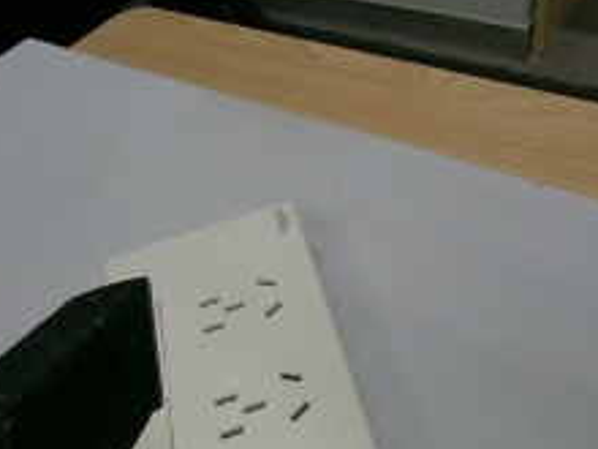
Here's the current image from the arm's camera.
What distance is there between the spot at 50,246 and the strip at 259,414 in cm? approx. 17.2 centimetres
I'd like the distance from the camera to the strip at 259,414. (Unit: cm) approx. 19.4 centimetres
how far away is the spot at 210,276 from the camera in this shot
(Unit: cm) approx. 24.1 centimetres
Measure the spot at 520,44 to the spot at 14,240, straight line. (Unit: cm) approx. 130.8 centimetres
